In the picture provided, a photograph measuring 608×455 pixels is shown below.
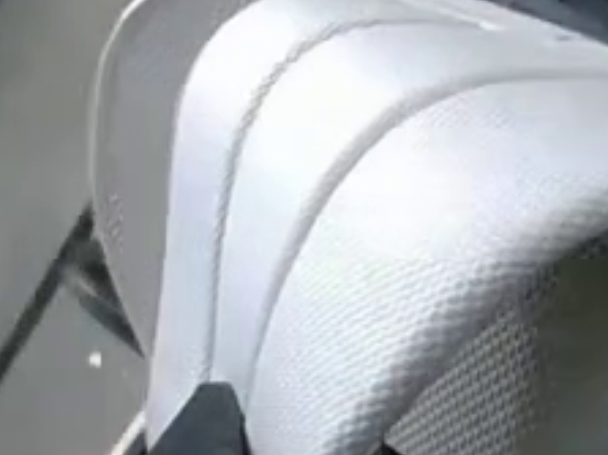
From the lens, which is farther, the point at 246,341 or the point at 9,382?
the point at 9,382

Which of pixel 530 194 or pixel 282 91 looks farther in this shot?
pixel 282 91

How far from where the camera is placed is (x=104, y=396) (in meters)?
1.901

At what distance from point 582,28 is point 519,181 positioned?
16.0cm

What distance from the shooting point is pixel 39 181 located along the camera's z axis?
87.32 inches

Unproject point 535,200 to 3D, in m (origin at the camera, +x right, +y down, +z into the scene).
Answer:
(0.019, -0.002, 0.077)

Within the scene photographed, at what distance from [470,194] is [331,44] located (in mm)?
42

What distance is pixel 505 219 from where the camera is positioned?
0.076m

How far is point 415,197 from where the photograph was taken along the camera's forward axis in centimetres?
8.5

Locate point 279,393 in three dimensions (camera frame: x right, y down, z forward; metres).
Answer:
(-0.003, 0.016, 0.087)

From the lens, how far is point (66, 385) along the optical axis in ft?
6.584

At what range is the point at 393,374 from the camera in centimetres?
7.5

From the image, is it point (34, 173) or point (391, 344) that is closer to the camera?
point (391, 344)

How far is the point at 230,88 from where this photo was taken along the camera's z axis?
5.07 inches

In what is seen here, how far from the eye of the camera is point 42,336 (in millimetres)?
2109

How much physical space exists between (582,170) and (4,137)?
98.13 inches

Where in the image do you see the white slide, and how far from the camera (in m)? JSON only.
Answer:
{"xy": [282, 420], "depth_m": 0.084}

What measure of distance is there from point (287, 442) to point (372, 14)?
0.064 m
